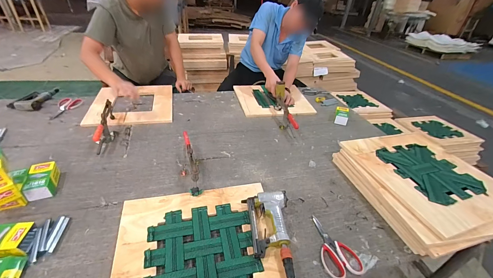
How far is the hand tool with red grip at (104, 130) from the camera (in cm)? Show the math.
Edge pixels: (117, 97), (96, 154)
Actual size ≈ 25.8 cm
Size in pixels = √((117 - 96)² + (154 - 97)²) = 61 px
Focal length ≈ 230 px
Distance = focal length × actual size / size in pixels = 230 × 25.8 / 61 = 97.3 cm
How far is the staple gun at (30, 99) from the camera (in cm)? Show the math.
Edge pixels: (12, 108), (58, 88)
Actual size ≈ 26.3 cm
Size in pixels = √((58 - 12)² + (108 - 88)²) = 50 px
Distance = focal length × actual size / size in pixels = 230 × 26.3 / 50 = 121.0 cm
